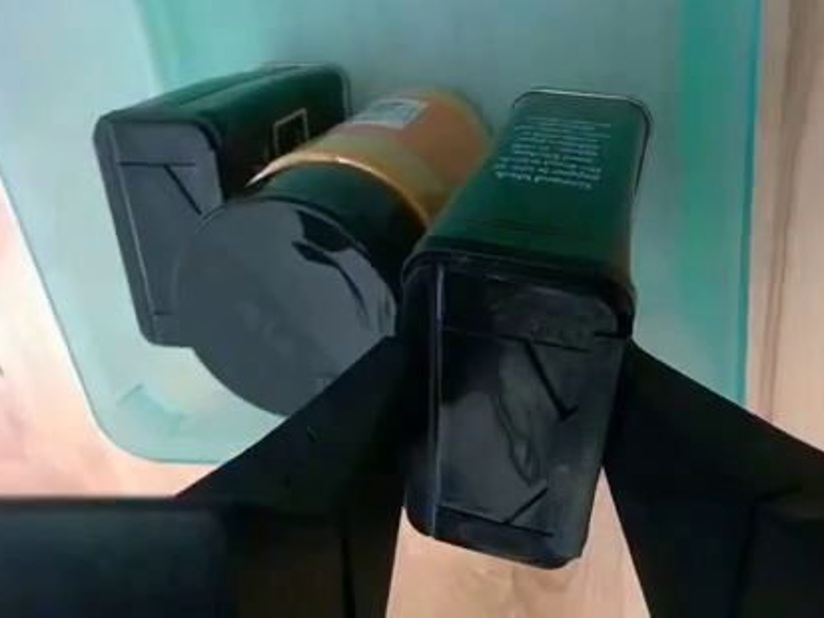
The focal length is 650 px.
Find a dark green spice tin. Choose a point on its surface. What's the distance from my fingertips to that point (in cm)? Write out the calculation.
Where the fingertips would meet: at (500, 378), depth ≈ 11.0 cm
Dark green spice tin: at (519, 308), depth ≈ 8.3 cm
Forward = object depth - fingertip depth = 8.3 - 11.0 = -2.7 cm
Right of the fingertips ≈ 0.0 cm
Down from the fingertips ≈ -1.4 cm
Distance = sqrt(forward^2 + right^2 + down^2) = sqrt((-2.7)^2 + 0.0^2 + (-1.4)^2) = 3.0 cm
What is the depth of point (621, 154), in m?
0.114
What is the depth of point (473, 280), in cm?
8.3
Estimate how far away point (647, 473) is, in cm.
8.2
